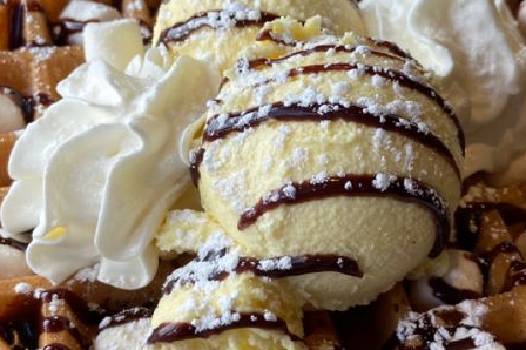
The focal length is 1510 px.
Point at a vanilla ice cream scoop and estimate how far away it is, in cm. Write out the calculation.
Location: (332, 162)
Edge pixels: (248, 52), (415, 266)
Size in the image = √((415 − 248)² + (266 − 52)²) = 271 px
Physical size ≈ 5.4 cm
Depth = focal length × physical size / size in the image = 1510 × 5.4 / 271 = 30.1 cm
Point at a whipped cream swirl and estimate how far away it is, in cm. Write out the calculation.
Location: (106, 167)
Edge pixels: (45, 275), (169, 56)
Size in the image = √((169 − 45)² + (275 − 56)²) = 252 px
Physical size ≈ 5.2 cm
Depth = focal length × physical size / size in the image = 1510 × 5.2 / 252 = 31.2 cm
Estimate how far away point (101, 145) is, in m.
0.313
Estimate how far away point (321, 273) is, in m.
0.299
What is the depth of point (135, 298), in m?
0.320
